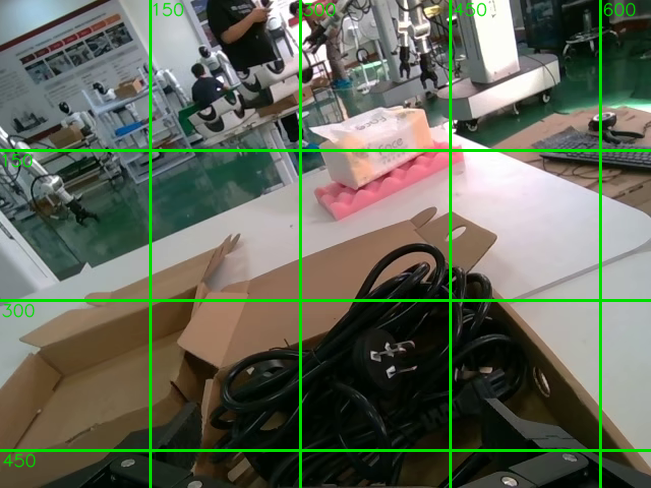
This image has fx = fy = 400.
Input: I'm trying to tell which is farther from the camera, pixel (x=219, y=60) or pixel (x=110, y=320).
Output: pixel (x=219, y=60)
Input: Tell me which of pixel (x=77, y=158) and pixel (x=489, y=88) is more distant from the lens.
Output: pixel (x=77, y=158)
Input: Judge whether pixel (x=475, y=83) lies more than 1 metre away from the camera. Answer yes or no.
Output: yes
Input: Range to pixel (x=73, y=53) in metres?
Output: 5.52
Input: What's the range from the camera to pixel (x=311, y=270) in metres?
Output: 0.48
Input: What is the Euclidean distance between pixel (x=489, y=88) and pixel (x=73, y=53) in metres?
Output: 5.88
